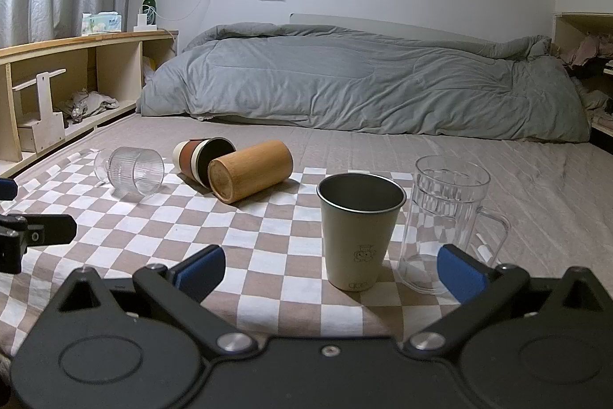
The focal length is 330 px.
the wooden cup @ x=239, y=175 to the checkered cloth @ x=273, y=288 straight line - 18.5 cm
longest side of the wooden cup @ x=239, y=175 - 13.2 cm
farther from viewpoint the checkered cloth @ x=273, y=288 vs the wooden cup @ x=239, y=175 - the wooden cup
